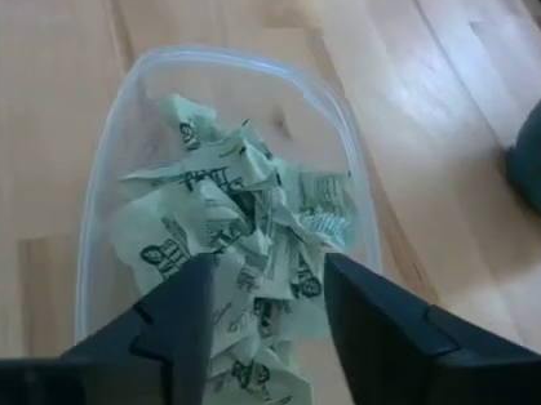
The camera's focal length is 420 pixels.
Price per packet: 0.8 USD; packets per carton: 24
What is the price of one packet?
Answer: 0.8 USD
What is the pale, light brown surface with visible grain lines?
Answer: A wooden surface
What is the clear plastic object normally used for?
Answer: Holding or storing things
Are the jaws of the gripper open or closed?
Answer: The jaws are open, with a gap between them.
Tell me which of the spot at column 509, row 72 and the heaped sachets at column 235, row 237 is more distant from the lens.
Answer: The spot at column 509, row 72.
